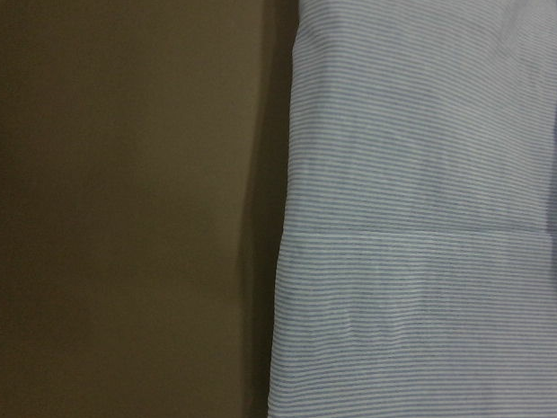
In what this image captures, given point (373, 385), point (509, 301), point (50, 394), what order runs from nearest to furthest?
point (50, 394) < point (373, 385) < point (509, 301)

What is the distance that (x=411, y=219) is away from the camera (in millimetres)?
229

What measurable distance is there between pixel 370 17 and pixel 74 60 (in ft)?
0.500

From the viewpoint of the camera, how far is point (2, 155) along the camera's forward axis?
18.0cm

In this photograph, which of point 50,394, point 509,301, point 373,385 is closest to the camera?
point 50,394

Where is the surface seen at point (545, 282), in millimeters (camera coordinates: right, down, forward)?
(171, 47, 266)

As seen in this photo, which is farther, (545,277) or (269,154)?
(545,277)

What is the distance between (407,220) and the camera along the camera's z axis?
8.97 inches

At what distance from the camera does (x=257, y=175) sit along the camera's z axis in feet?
0.731

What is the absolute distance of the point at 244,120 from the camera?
0.725ft

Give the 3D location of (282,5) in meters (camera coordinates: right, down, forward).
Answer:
(0.002, -0.112, 0.231)

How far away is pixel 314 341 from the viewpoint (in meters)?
0.209

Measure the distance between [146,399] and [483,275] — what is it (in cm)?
19.8

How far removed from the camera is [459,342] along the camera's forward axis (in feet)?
0.786

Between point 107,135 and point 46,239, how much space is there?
0.054 metres

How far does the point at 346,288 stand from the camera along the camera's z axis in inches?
8.47

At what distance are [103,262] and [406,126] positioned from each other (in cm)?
17.0

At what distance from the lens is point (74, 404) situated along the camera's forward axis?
7.38 inches

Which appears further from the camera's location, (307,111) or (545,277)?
(545,277)

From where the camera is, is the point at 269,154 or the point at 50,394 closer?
the point at 50,394

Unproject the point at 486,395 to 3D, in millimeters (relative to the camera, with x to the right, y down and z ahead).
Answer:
(121, 108, 242)

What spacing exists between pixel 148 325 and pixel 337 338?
94 millimetres

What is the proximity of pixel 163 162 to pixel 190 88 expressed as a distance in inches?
1.58
